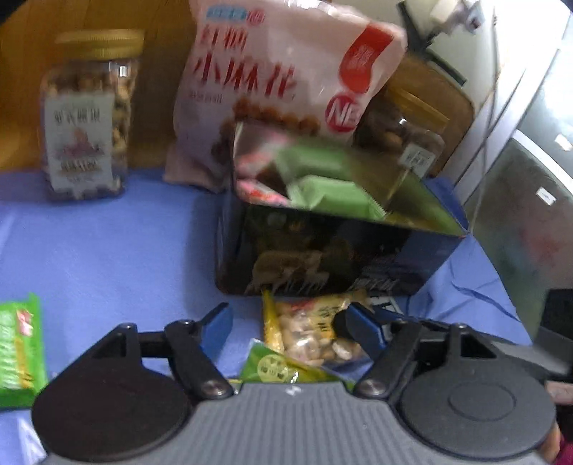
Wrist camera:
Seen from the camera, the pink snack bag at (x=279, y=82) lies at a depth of 0.20 metres.
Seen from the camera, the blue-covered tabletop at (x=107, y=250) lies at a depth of 0.17 metres.
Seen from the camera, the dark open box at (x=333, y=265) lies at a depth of 0.18 metres.
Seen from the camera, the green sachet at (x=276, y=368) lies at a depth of 0.14 metres.
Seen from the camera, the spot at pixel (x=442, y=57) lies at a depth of 0.29 metres.
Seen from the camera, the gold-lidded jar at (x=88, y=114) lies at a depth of 0.14 metres.
